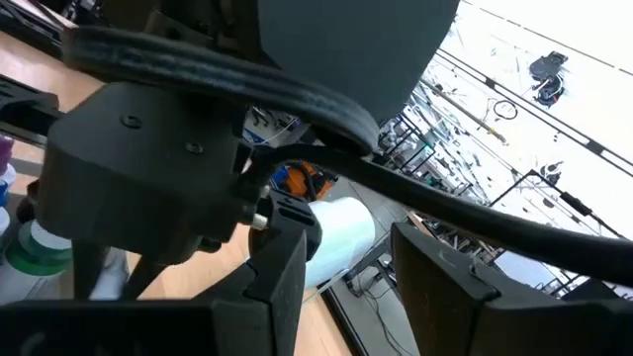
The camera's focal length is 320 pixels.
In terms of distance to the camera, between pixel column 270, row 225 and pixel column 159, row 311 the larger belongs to pixel column 270, row 225.
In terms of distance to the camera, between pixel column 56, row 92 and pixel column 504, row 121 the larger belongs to pixel column 504, row 121.
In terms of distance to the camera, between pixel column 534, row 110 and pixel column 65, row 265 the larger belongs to pixel column 534, row 110.
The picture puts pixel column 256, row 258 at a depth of 3.1 inches.
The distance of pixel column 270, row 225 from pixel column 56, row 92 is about 17.9 inches.
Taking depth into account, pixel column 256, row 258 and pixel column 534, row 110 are 176.5 inches apart.
